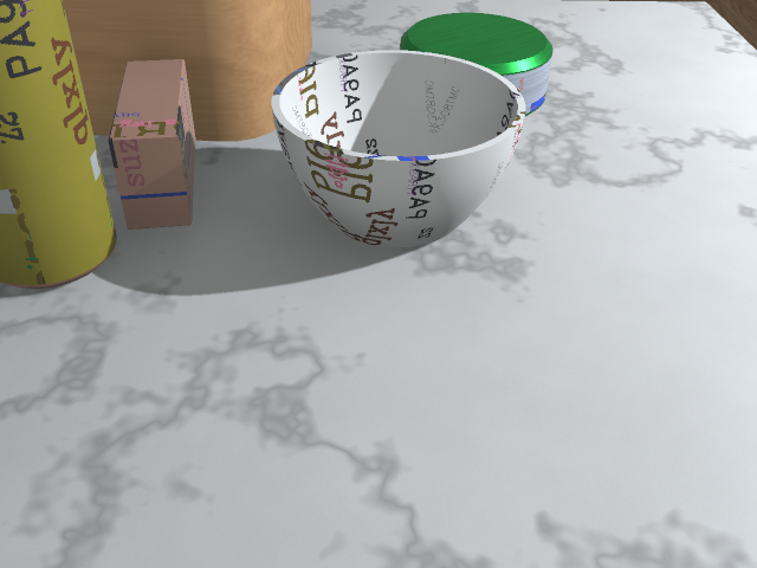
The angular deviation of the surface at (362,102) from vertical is 19°.
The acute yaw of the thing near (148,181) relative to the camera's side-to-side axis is 81°.
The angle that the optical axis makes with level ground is 38°.
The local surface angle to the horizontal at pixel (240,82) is 90°.
